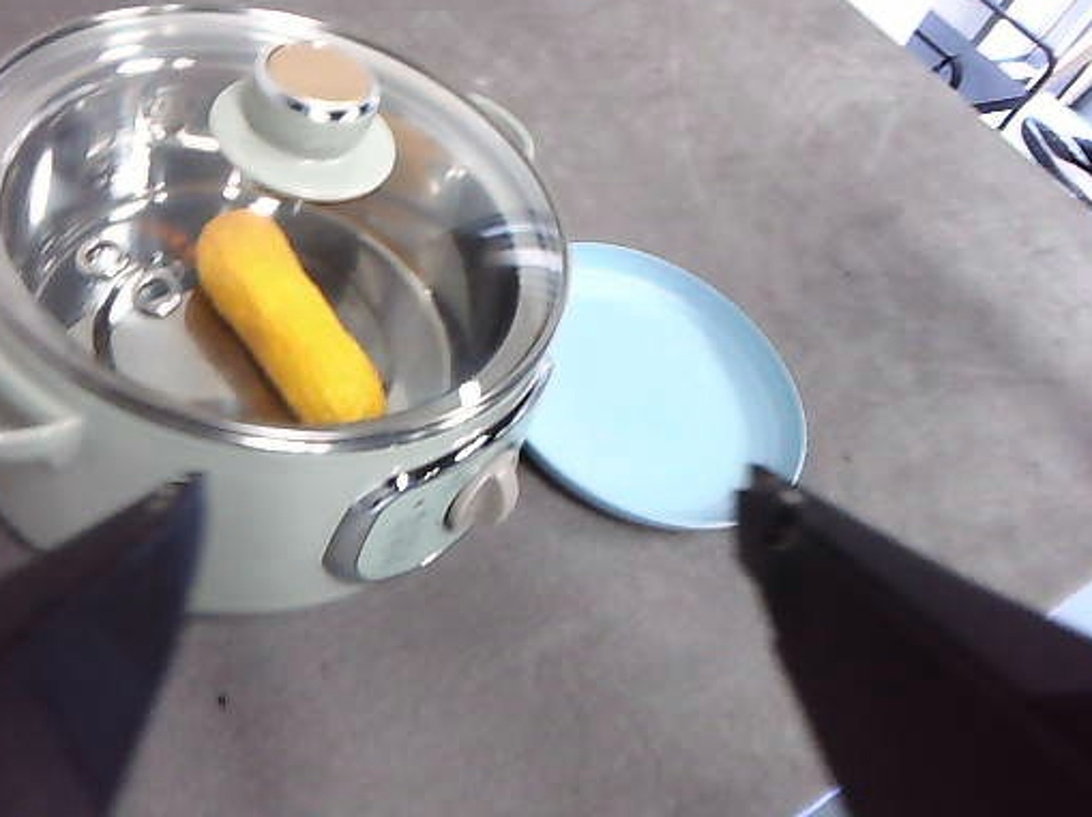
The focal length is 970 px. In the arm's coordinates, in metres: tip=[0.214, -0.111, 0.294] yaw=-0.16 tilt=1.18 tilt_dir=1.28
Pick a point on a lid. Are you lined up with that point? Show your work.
Lid: pixel (256, 217)
Spot straight below the gripper: below the picture
Error right in the picture ≈ -0.046 m
Error up in the picture ≈ 0.275 m
Picture right, in the arm's axes = (cos(yaw), sin(yaw)) = (cos(-0.16), sin(-0.16)) = (0.987, -0.159)
Picture up, in the arm's axes = (-sin(yaw), cos(yaw)) = (0.159, 0.987)
Move = error right * picture right + error up * picture up = -0.046 * (0.987, -0.159) + 0.275 * (0.159, 0.987) = (-0.002, 0.279) m
Target = tip + move = (0.214, -0.111) + (-0.002, 0.279) = (0.212, 0.168) m
Distance to move = sqrt((-0.002)^2 + 0.279^2) = 0.279 m
Lined up (within 0.02 m)? 0.279 >= 0.02, so no
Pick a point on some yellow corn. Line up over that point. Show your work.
Yellow corn: pixel (290, 318)
Spot straight below the gripper: below the picture
Error right in the picture ≈ -0.023 m
Error up in the picture ≈ 0.216 m
Picture right, in the arm's axes = (cos(yaw), sin(yaw)) = (cos(-0.16), sin(-0.16)) = (0.987, -0.159)
Picture up, in the arm's axes = (-sin(yaw), cos(yaw)) = (0.159, 0.987)
Move = error right * picture right + error up * picture up = -0.023 * (0.987, -0.159) + 0.216 * (0.159, 0.987) = (0.012, 0.217) m
Target = tip + move = (0.214, -0.111) + (0.012, 0.217) = (0.226, 0.106) m
Distance to move = sqrt(0.012^2 + 0.217^2) = 0.217 m
Lined up before the move (within 0.02 m)? 0.217 >= 0.02, so no
